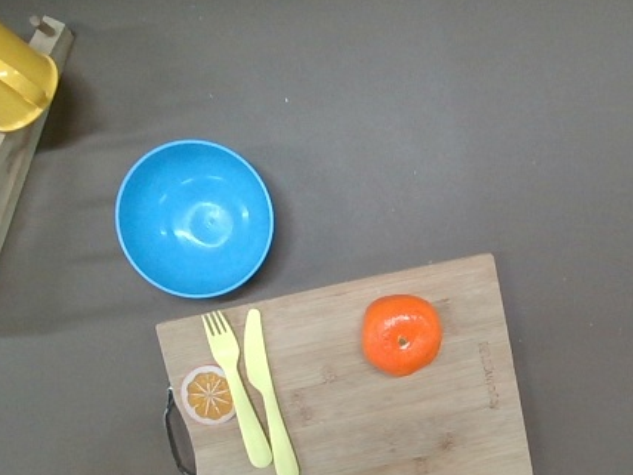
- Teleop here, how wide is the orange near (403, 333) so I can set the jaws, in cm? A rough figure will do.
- I'd estimate 7 centimeters.
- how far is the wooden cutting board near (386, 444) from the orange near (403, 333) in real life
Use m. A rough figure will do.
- 0.13 meters or so.
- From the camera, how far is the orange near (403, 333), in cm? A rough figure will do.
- Roughly 50 centimeters from the viewpoint.
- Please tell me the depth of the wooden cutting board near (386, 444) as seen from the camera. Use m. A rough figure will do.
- I'd say 0.57 meters.
